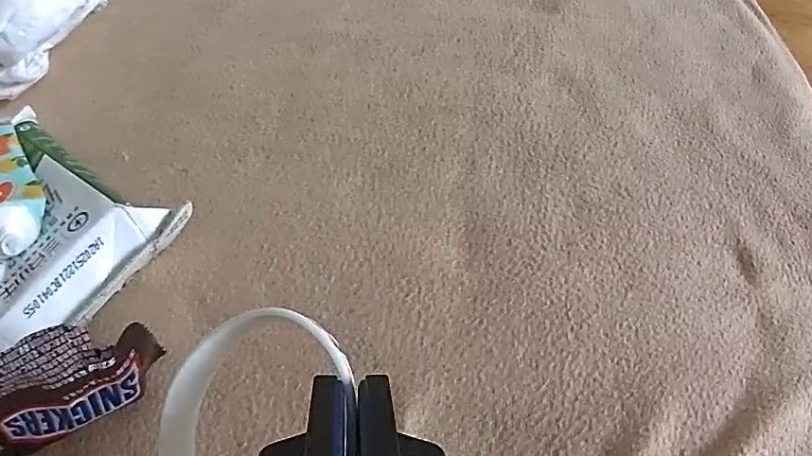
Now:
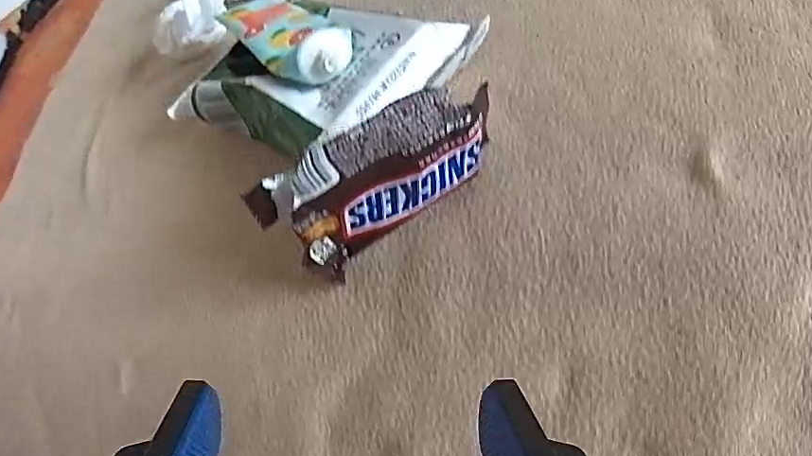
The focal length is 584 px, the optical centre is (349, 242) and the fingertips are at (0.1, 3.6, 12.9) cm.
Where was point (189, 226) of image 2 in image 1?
out of view
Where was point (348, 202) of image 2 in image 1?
[2, 418]
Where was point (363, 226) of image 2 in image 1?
[25, 435]
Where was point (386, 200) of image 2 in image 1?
[40, 419]
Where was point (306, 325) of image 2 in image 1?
out of view
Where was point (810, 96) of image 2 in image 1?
[560, 343]
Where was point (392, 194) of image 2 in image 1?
[45, 415]
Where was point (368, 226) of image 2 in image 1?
[29, 436]
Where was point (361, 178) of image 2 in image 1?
[6, 403]
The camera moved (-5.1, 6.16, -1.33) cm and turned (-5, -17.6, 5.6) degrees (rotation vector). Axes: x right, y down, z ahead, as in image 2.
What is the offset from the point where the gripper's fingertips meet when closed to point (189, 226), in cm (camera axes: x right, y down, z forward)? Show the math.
Match in image 1: out of view, so can't triangulate
Estimated depth ≈ 26.9 cm
Right of the camera = (x - centre x) · depth / focal length = (189 - 349) · 26.9 / 584 = -7.4 cm
Down from the camera = (y - centre y) · depth / focal length = (226 - 242) · 26.9 / 584 = -0.7 cm
Offset = (right, down, depth) - fingertips = (-7.4, -0.7, 26.9) - (0.1, 3.6, 12.9) = (-7.5, -4.3, 14.0) cm
Would closing now pinch that exact spot? no
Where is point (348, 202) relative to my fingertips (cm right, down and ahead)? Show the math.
Match in image 1: (2, 418)
Lens distortion: too large to triangulate
Estimated depth ≈ 19.2 cm
Right of the camera = (x - centre x) · depth / focal length = (348 - 349) · 19.2 / 584 = 0.0 cm
Down from the camera = (y - centre y) · depth / focal length = (202 - 242) · 19.2 / 584 = -1.3 cm
Offset = (right, down, depth) - fingertips = (0.0, -1.3, 19.2) - (0.1, 3.6, 12.9) = (-0.1, -4.9, 6.3) cm
Would closing now pinch that exact spot? no
